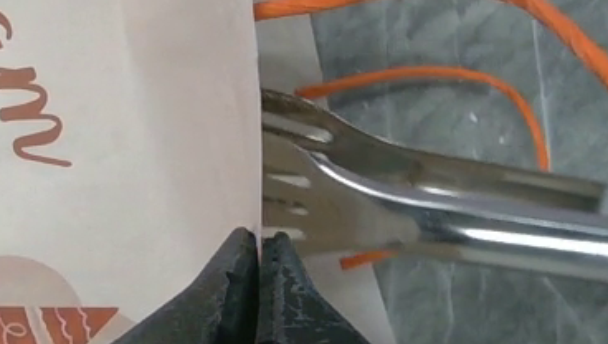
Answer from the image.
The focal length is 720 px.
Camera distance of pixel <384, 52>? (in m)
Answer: Roughly 0.327 metres.
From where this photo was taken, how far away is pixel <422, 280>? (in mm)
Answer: Roughly 331 millimetres.
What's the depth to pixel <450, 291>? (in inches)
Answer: Roughly 13.1 inches.
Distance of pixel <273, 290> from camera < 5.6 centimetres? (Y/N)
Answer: N.
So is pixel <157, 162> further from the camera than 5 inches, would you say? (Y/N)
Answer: Y.
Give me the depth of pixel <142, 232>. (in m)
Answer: Roughly 0.286 metres.
